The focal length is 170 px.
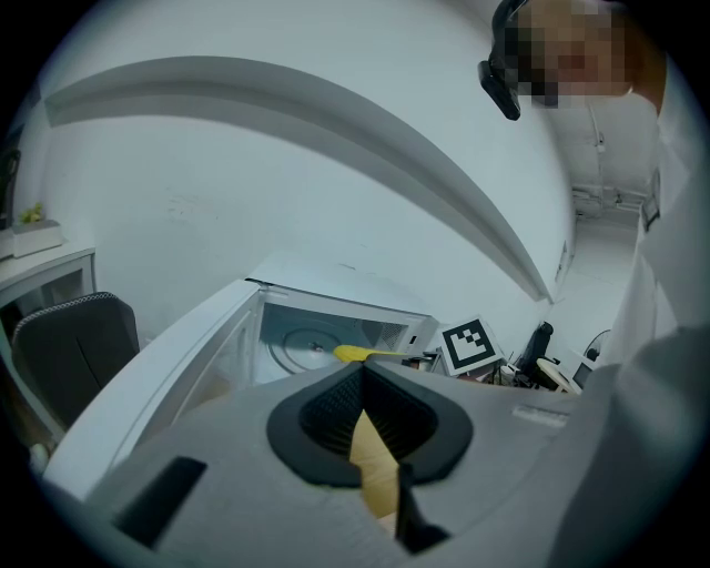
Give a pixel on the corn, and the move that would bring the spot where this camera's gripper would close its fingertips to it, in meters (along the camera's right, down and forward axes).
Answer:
[361, 353], offset (-0.002, 0.073, 0.172)

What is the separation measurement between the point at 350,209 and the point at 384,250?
0.214m

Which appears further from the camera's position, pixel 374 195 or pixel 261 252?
pixel 374 195

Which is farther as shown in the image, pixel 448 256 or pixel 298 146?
pixel 448 256

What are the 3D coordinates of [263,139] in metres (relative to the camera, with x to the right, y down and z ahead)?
(-0.313, -0.476, 0.410)

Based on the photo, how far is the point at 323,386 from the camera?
0.075 meters

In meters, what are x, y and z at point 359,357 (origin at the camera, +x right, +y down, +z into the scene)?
(0.004, 0.131, 0.275)

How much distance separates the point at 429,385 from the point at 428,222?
0.760 metres

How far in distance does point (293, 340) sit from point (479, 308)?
122.4 centimetres

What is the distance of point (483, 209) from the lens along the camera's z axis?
687 mm

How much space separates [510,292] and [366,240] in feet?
4.759

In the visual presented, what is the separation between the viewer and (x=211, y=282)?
1.589ft

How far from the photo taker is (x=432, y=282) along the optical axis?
809mm

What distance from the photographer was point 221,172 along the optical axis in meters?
0.400

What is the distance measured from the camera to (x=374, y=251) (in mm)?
660

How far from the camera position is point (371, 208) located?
60.2cm

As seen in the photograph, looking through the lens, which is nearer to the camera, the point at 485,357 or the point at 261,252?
the point at 485,357

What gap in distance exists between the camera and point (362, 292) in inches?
13.49
